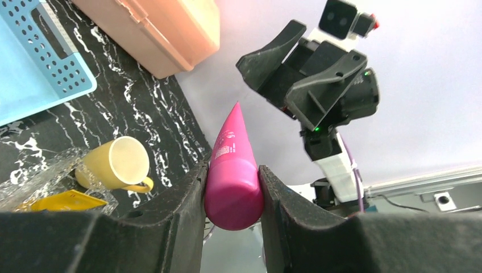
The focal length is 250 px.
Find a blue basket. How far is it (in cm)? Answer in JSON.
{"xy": [44, 79], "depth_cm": 41.7}
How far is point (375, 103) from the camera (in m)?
0.349
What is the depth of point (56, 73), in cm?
41.1
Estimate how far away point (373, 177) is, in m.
0.792
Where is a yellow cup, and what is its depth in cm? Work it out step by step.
Pixel: (116, 161)
Edges: (98, 179), (148, 158)
Size in pixels = √((148 - 98)² + (179 - 158)²) = 54 px
Actual size ≈ 8.7 cm
Depth = focal length × actual size / size in pixels = 250 × 8.7 / 54 = 40.3 cm
